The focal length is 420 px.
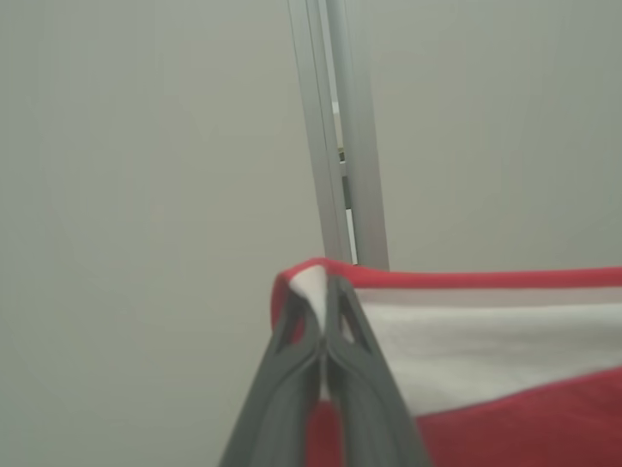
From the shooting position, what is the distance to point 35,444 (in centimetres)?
44.5

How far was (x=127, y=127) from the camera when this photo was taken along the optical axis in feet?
1.427

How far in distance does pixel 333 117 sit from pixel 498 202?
24.3cm

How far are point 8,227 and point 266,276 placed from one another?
26.2 centimetres

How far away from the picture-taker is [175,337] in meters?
0.466

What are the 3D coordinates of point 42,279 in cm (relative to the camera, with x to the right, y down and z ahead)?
(-27.4, 4.7, 43.1)

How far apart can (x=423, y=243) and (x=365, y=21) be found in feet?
0.873

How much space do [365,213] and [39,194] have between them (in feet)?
1.132

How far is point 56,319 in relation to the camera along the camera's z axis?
0.438m

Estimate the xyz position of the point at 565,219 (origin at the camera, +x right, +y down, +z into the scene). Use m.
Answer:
(0.348, -0.020, 0.558)

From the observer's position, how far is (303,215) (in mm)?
487

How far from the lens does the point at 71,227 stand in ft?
1.418

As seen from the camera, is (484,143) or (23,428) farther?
(484,143)

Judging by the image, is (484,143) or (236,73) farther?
(484,143)

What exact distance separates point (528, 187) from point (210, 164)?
1.323 ft

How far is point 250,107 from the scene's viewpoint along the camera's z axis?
0.460 m

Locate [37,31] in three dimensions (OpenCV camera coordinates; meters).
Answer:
(-0.260, -0.192, 0.409)

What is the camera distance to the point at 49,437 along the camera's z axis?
448 mm

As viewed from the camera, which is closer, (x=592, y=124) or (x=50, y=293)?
(x=50, y=293)

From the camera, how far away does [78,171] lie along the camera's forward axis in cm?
42.9

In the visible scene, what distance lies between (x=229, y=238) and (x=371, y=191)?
0.176 m
